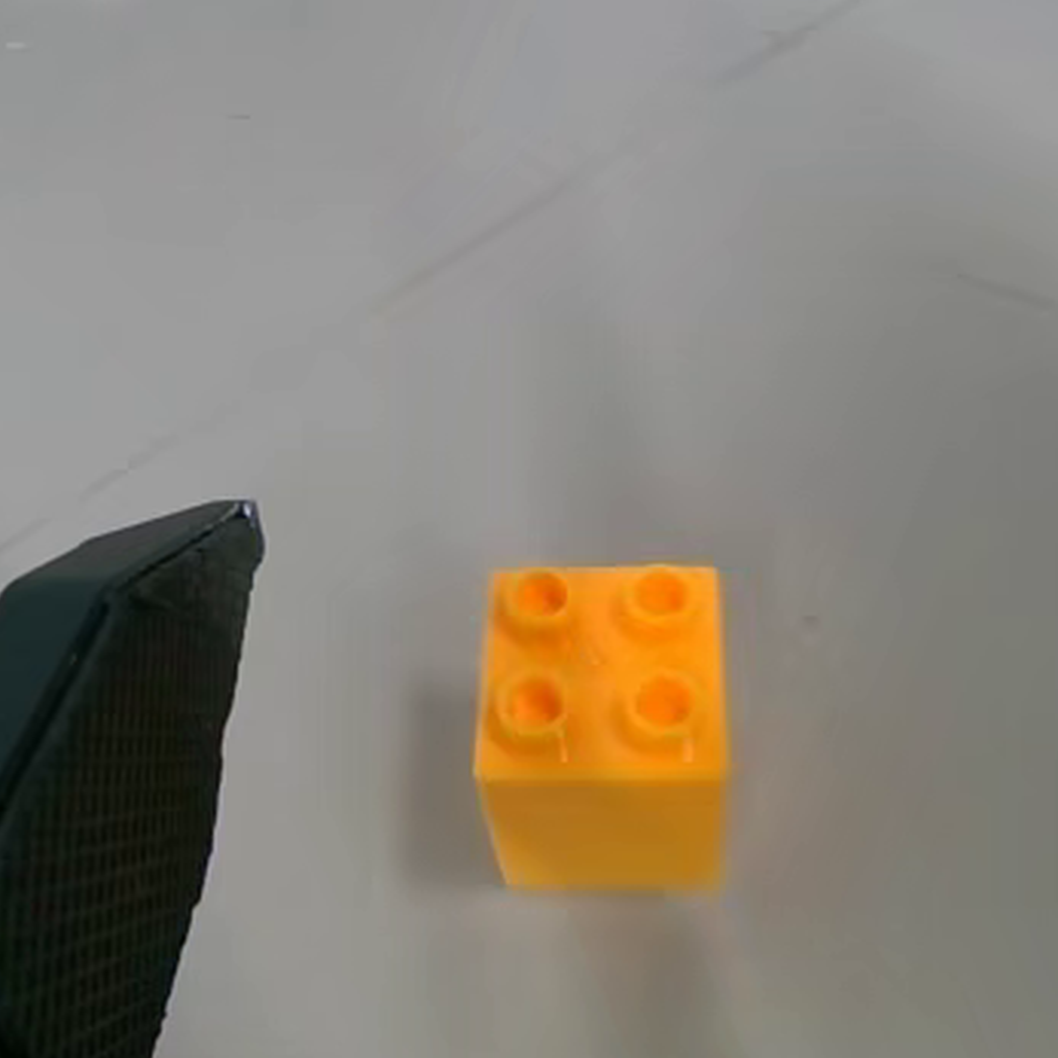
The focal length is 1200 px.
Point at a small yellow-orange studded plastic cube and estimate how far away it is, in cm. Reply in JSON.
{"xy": [605, 721], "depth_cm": 14.7}
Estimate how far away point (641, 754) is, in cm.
14.4
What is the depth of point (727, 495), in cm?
21.7
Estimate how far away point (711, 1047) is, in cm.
15.9
